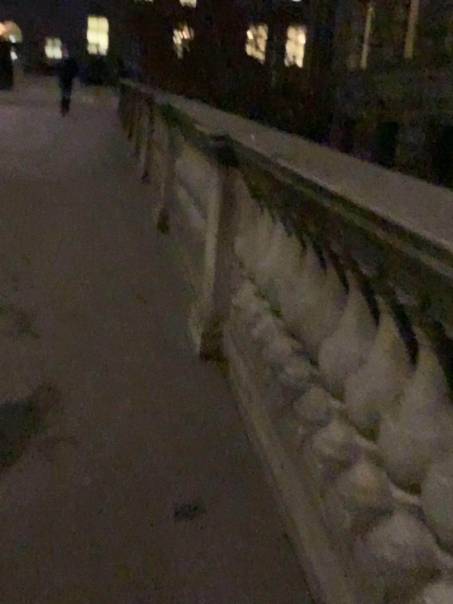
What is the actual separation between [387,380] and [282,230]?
120 cm

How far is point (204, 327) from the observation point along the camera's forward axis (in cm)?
384

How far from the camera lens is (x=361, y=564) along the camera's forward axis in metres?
1.87

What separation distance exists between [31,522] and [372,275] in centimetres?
124

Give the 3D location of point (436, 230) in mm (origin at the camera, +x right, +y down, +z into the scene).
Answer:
(349, -119, 1355)

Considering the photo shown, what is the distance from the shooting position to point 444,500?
5.07 ft

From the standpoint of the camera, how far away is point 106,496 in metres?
2.53

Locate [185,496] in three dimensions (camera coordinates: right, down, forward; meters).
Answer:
(-0.13, 0.62, 2.56)

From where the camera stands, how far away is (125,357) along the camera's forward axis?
3.74m

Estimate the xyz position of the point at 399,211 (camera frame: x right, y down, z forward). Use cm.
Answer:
(32, -17, 150)

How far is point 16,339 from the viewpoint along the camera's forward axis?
12.7ft

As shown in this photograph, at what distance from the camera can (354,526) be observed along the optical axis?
1.96m

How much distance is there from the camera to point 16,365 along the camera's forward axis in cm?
355

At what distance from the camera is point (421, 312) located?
1639 millimetres

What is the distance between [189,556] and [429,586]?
80 centimetres
